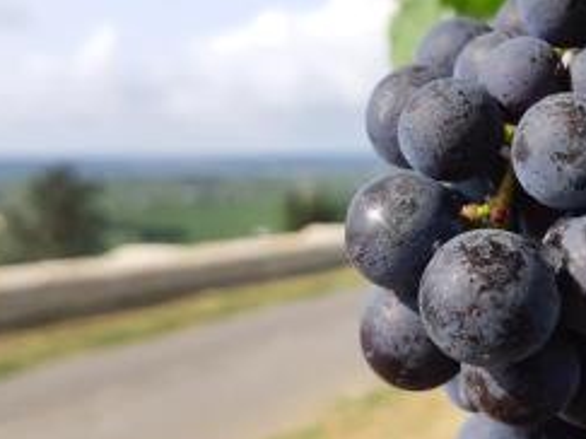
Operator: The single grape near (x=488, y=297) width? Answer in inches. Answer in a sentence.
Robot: I'd put it at 0.6 inches.
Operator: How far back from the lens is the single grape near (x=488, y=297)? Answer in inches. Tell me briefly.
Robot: 7.6 inches or so.
